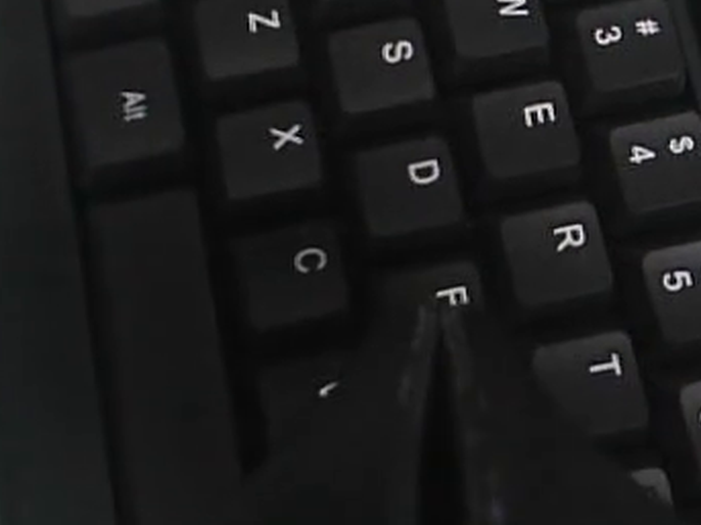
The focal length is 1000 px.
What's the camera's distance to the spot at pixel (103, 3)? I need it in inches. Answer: Roughly 6.0 inches.
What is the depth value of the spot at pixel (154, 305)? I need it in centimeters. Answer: The camera is 14.7 centimeters from the spot at pixel (154, 305).
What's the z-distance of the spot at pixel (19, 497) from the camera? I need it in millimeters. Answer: Around 149 millimeters.
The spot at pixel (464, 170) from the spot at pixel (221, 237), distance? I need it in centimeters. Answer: Roughly 3.7 centimeters in a straight line.
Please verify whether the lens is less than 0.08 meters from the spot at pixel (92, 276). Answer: nope
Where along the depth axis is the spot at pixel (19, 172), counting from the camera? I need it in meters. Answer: I'd say 0.154 meters.
